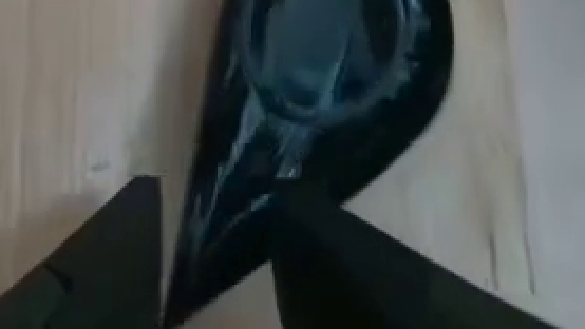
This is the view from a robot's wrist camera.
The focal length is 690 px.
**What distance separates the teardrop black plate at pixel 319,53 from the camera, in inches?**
4.9

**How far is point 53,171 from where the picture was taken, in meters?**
0.117

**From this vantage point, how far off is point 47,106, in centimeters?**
11.7

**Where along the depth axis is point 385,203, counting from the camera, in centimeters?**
15.0

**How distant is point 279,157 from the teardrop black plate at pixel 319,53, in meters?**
0.021

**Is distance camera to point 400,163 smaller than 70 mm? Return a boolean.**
false

